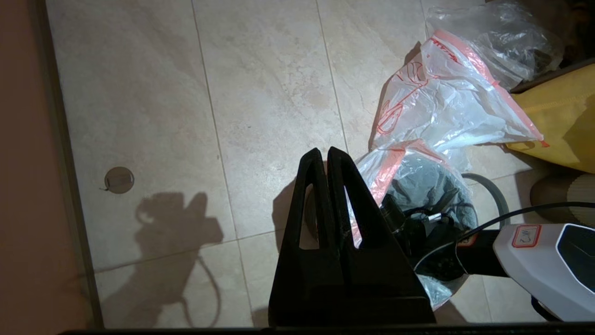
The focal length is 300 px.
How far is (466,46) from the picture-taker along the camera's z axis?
71.0 cm

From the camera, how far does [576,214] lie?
0.763 m

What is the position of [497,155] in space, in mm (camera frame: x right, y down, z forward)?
(569, -48, 842)

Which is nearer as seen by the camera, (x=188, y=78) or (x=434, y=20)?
(x=188, y=78)

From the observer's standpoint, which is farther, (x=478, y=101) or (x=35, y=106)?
(x=478, y=101)

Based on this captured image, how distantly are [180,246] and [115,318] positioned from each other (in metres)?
0.189

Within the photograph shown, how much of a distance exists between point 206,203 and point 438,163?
0.491 m

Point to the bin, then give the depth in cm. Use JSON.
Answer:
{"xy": [429, 193], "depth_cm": 53.7}

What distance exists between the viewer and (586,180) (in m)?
0.732

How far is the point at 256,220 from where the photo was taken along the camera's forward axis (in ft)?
2.350

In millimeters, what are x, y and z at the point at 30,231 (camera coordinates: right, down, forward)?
(-415, 92, 476)

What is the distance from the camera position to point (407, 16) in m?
0.854

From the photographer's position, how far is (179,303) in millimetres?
657

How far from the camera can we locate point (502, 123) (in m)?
0.703

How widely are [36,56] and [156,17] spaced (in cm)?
25.9

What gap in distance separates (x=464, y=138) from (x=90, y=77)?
0.865 meters

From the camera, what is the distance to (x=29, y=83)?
1.818 feet

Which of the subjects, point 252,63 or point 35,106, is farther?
point 252,63
